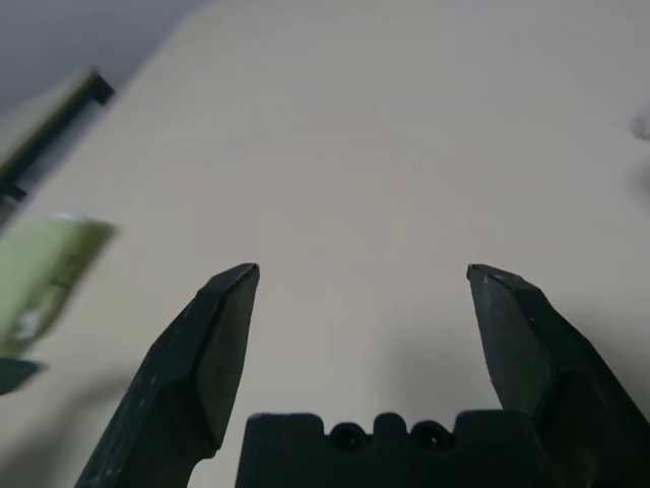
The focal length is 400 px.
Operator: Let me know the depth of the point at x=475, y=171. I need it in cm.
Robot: 25.8 cm
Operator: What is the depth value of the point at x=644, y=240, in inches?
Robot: 7.3 in
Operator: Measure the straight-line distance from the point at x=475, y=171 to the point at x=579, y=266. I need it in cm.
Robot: 9.3 cm
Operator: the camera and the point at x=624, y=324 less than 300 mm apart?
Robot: yes
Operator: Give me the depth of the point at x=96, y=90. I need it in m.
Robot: 1.299 m
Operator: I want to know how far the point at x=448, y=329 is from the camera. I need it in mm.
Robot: 194 mm
